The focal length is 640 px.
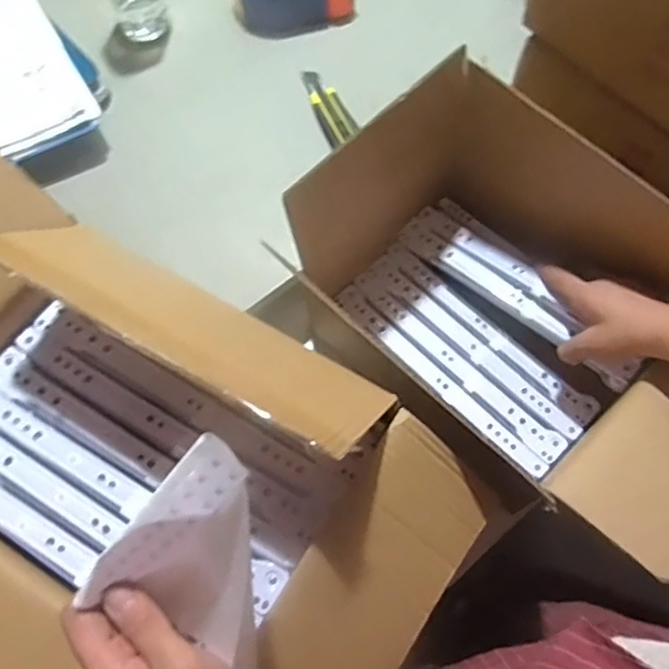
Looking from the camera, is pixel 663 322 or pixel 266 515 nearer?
pixel 266 515

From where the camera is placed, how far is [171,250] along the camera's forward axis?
0.72 metres

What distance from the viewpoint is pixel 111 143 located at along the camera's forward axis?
0.76 m

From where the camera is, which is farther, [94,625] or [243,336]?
[243,336]

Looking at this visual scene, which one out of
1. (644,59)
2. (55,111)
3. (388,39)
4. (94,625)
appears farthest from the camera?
(388,39)

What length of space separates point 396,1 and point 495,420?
546 millimetres

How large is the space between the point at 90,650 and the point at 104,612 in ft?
0.07

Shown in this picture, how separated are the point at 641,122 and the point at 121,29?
63.6 centimetres

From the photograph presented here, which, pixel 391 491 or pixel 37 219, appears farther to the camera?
pixel 37 219

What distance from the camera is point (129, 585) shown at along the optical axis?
375 millimetres

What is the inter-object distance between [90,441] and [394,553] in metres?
0.25

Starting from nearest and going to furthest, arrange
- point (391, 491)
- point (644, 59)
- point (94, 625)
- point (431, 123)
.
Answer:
point (94, 625) < point (391, 491) < point (644, 59) < point (431, 123)

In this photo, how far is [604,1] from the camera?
51.0 cm

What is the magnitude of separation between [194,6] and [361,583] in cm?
75.3

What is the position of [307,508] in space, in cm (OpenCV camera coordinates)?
(-2.0, 13.4, 48.4)

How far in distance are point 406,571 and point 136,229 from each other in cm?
47.5

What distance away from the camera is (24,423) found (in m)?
0.51

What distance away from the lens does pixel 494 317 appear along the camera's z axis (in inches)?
28.33

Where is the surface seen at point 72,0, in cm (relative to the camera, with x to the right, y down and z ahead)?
(-31.4, -39.8, 81.2)

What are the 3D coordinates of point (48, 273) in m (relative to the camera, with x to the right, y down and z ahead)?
(-0.193, -0.040, 0.446)

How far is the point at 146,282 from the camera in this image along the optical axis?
0.49 meters

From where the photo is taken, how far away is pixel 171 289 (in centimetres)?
50.0

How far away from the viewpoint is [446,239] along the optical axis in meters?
0.74
